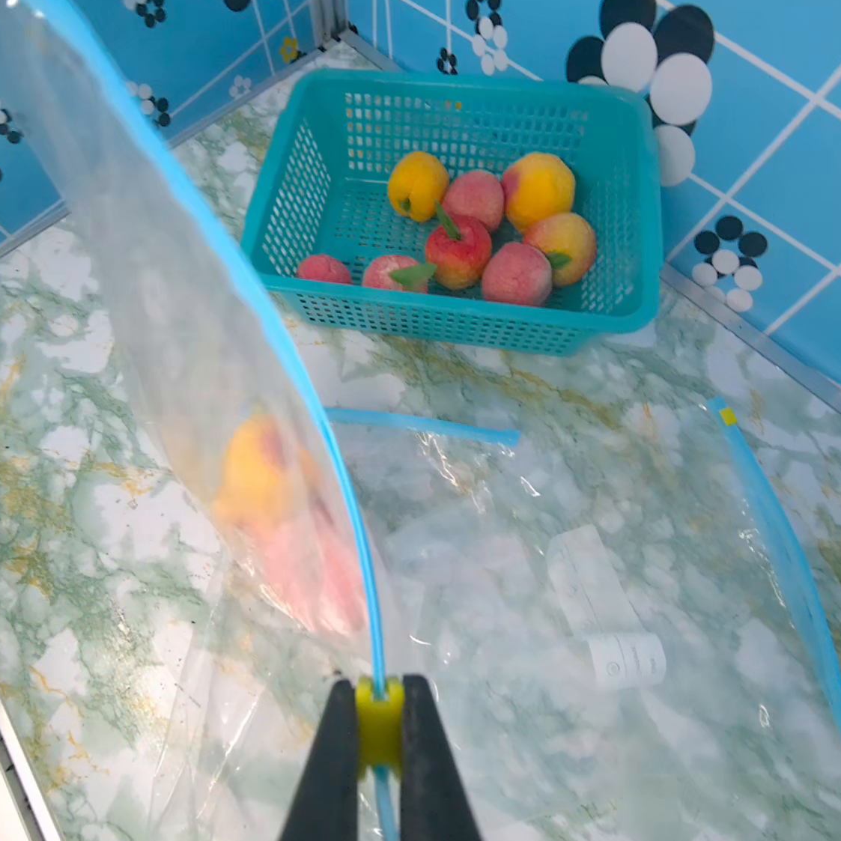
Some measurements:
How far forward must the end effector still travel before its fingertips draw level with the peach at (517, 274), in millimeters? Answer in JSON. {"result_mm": 400}
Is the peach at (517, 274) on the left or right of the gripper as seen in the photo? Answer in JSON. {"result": "right"}
